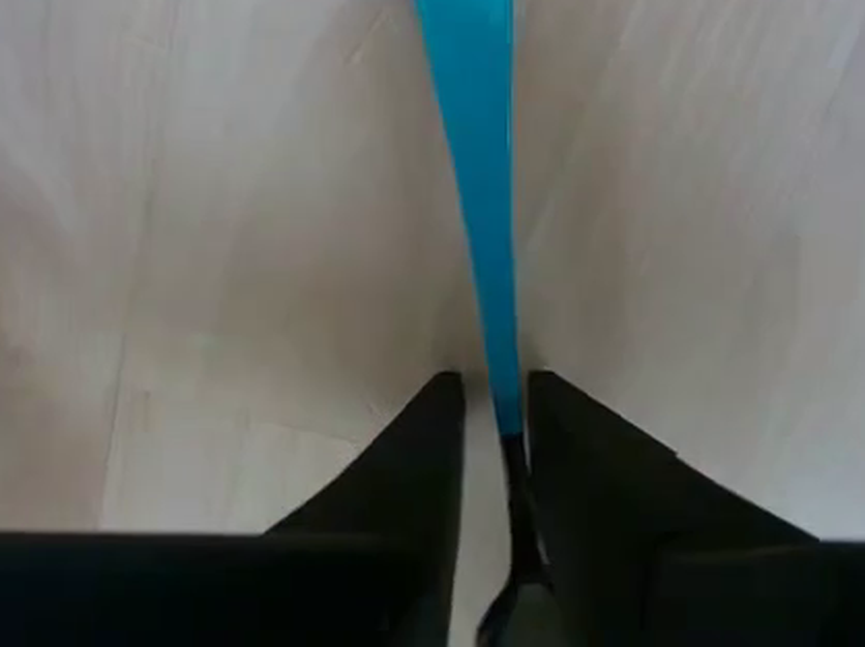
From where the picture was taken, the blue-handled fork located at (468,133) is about 0.095 metres away.
